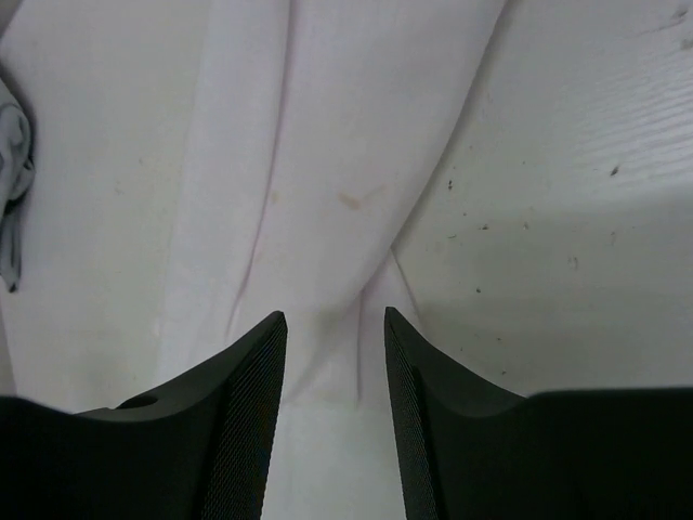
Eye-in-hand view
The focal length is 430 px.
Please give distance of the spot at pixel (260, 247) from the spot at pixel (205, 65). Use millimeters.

110

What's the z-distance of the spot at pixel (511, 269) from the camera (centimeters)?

14.7

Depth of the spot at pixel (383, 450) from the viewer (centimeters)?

19.1

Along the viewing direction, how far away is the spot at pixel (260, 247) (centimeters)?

22.5

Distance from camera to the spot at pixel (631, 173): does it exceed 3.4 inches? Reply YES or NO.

YES

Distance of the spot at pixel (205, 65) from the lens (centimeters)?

23.8

